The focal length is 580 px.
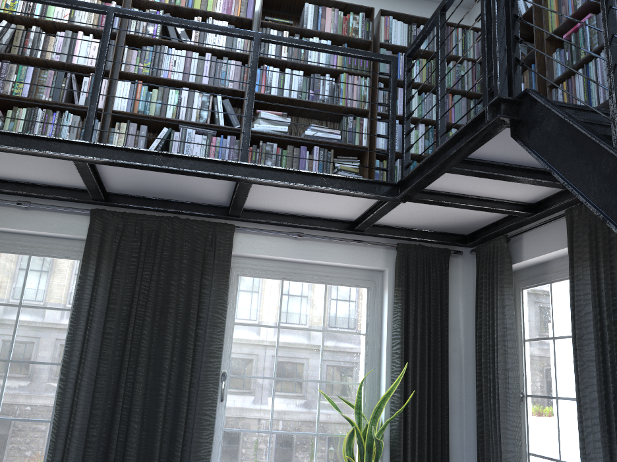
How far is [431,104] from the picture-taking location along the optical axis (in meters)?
4.30

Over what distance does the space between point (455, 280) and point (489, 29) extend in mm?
2241

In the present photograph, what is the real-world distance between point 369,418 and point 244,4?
3.08 meters

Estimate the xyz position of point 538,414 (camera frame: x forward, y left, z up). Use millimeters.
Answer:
(3635, -1414, -1125)

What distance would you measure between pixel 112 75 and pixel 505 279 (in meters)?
2.91

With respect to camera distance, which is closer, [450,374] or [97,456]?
[97,456]

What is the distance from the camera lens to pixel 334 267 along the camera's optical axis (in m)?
4.28

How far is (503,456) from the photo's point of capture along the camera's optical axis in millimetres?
3491

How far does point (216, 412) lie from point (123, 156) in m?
1.82

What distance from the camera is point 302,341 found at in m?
4.13

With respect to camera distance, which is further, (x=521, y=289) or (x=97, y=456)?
(x=521, y=289)

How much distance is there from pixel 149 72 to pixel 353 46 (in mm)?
1530

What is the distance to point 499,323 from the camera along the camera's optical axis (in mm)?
3679

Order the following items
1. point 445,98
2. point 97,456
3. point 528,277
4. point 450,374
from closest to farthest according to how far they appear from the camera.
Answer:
point 445,98, point 97,456, point 528,277, point 450,374

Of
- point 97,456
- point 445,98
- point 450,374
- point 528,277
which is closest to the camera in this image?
point 445,98

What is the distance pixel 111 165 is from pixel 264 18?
2.03m

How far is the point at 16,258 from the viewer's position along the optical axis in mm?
3867

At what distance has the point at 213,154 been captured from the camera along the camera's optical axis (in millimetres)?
3894

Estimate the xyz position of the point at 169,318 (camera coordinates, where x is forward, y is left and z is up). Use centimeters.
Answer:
(371, 88, -55)

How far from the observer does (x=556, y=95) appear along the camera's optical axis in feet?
10.00

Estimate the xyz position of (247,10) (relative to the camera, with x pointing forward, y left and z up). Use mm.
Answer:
(4173, 443, 1601)

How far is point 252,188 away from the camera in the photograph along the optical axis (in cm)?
358

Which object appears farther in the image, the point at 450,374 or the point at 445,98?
the point at 450,374
